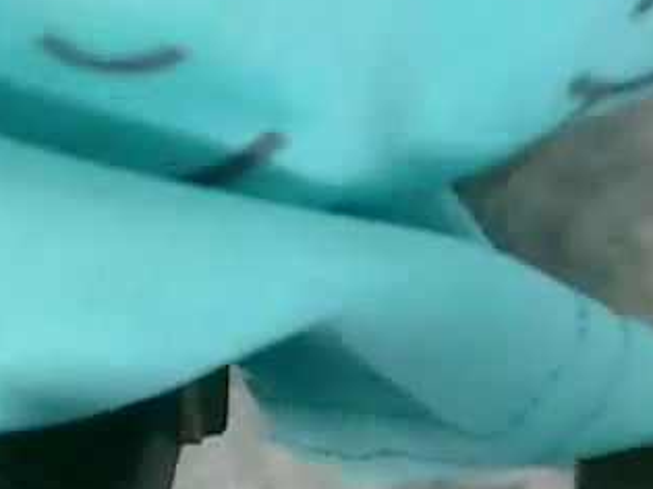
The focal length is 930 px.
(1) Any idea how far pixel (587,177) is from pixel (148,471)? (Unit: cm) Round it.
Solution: From pixel (587,177) to pixel (148,471) it is 6 cm.
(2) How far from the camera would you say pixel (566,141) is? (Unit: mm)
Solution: The z-distance from the camera to pixel (566,141) is 105 mm.
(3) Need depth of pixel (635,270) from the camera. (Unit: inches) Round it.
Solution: From the viewpoint of this photo, pixel (635,270) is 5 in away.
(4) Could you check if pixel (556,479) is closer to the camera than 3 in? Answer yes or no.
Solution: no
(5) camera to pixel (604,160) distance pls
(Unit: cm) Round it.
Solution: From the lens, pixel (604,160) is about 11 cm away.
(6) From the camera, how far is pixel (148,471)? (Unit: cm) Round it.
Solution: Pixel (148,471) lies at roughly 10 cm from the camera.
